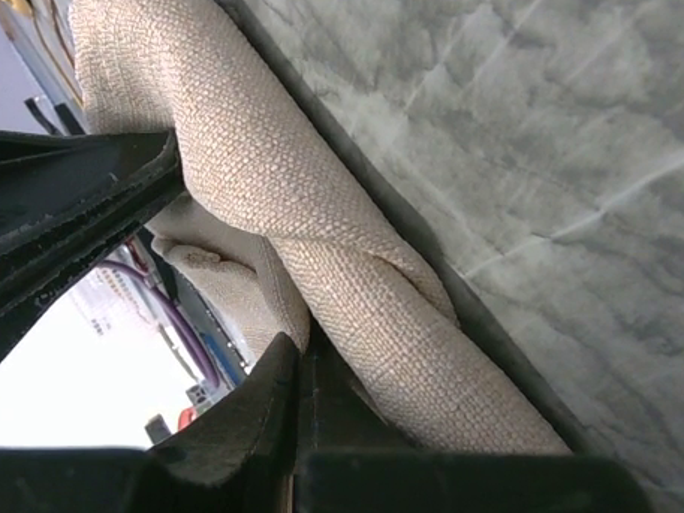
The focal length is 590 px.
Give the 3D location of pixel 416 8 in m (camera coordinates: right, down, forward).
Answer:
(0.009, -0.028, 0.068)

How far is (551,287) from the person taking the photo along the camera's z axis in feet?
0.237

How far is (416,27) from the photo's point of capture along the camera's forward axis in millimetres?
70

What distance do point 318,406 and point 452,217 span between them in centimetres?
3.7

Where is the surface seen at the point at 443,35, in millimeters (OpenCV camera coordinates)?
(11, -25, 66)

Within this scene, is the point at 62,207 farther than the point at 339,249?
Yes

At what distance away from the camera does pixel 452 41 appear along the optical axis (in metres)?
0.066

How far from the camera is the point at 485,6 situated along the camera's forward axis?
5.9cm

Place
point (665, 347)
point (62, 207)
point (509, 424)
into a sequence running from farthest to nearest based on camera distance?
point (62, 207)
point (509, 424)
point (665, 347)

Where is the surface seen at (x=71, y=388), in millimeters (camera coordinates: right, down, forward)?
(-1096, 533, 2323)

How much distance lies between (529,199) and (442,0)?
0.024 meters

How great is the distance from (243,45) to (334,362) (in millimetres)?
62

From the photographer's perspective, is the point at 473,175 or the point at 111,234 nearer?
the point at 473,175

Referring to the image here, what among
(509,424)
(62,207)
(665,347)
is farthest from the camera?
(62,207)

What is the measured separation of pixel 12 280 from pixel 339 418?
7.4 centimetres

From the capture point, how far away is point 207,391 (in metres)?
0.849

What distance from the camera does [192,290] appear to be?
0.387 metres

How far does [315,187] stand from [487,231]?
28 mm

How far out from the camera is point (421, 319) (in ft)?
0.286

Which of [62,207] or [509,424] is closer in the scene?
[509,424]

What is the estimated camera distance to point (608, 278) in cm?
6.3

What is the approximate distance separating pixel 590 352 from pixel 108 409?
105.48 inches

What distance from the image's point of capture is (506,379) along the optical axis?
0.288 ft
